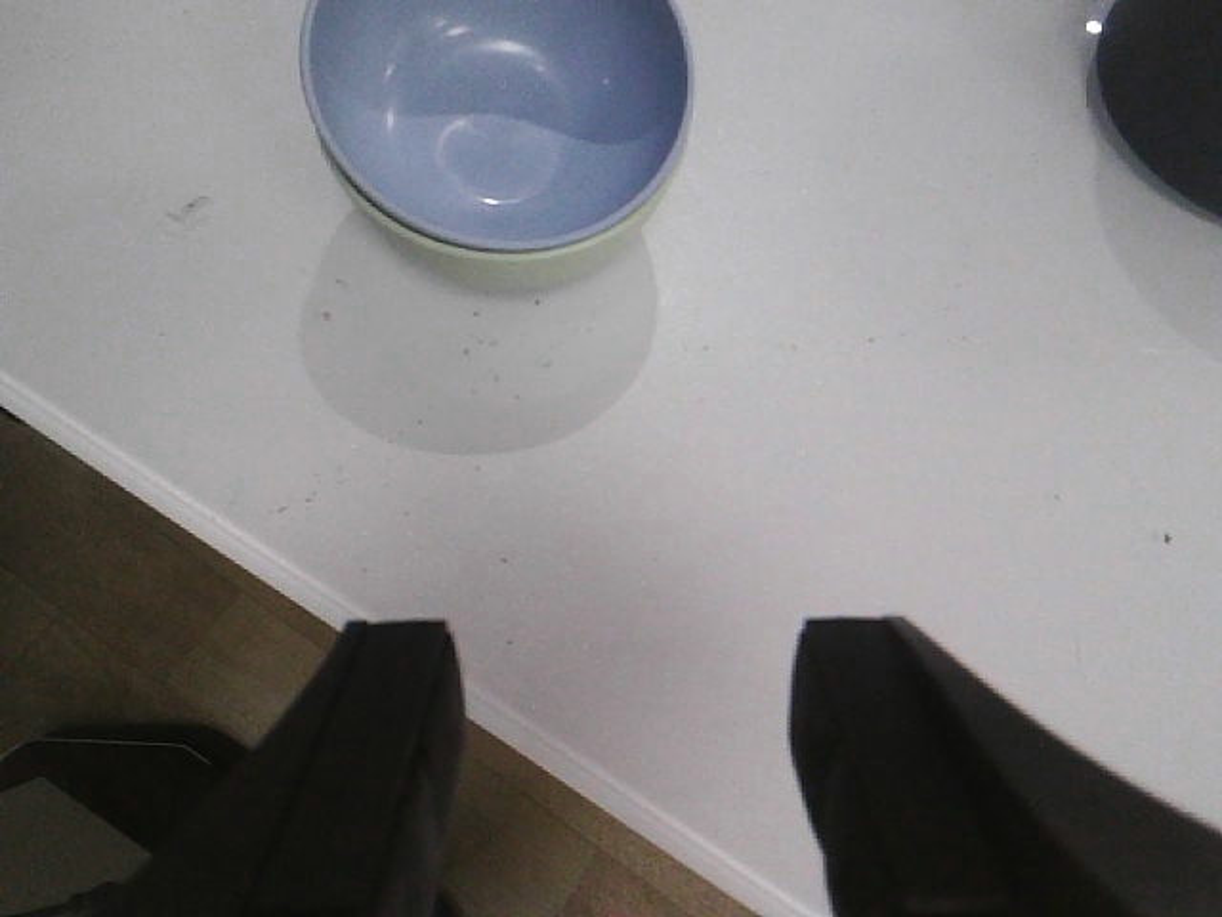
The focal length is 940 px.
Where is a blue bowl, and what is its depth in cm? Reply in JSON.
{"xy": [503, 125], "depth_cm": 38.5}
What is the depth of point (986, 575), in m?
0.347
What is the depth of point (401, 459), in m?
0.346
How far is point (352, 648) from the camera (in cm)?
10.2
